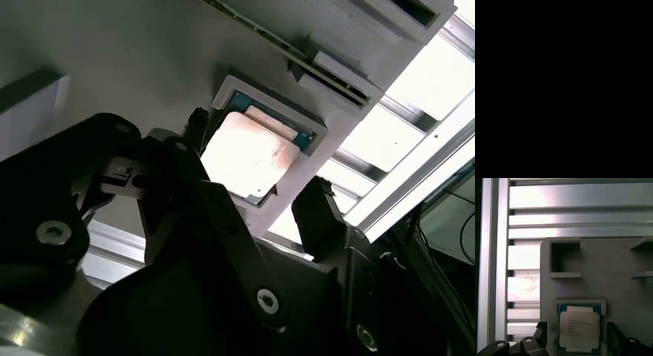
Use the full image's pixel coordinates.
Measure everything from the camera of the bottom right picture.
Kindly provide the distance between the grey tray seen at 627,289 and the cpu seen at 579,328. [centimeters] 7.2 cm
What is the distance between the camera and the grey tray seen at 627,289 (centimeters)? 17.1 cm
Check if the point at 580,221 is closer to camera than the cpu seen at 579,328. No
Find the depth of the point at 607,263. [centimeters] 17.6 cm
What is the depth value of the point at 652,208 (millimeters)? 184 mm
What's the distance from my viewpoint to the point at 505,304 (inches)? 7.3 in
